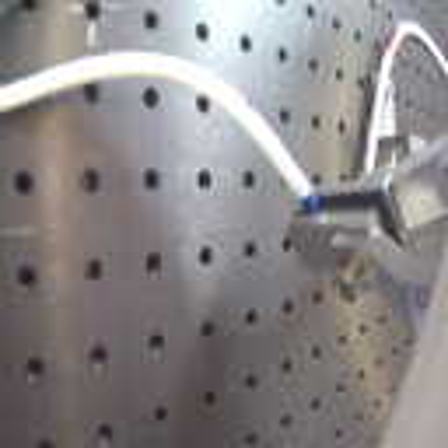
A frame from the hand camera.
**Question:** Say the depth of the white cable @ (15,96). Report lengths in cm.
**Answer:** 10.3

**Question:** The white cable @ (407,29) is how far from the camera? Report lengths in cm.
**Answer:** 26.0

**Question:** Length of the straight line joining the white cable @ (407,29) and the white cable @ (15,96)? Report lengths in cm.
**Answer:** 28.1

